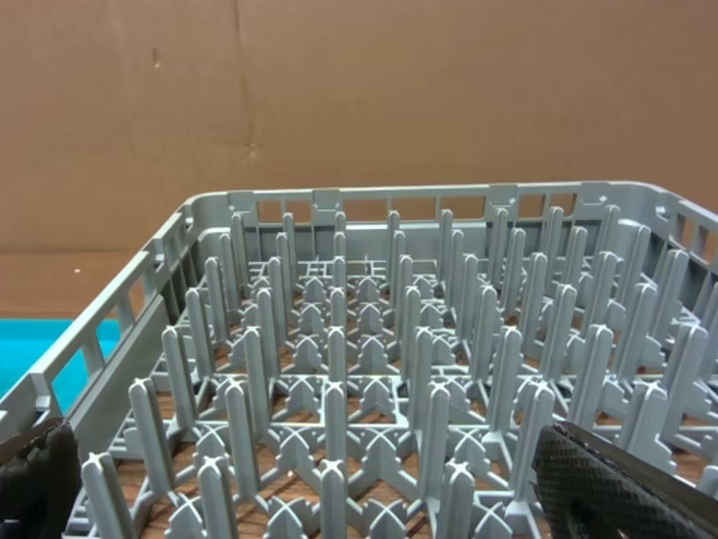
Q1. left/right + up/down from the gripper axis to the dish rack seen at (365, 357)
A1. Go 4.5 centimeters to the right and 15.6 centimeters down.

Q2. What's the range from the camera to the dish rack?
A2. Roughly 38.9 centimeters.

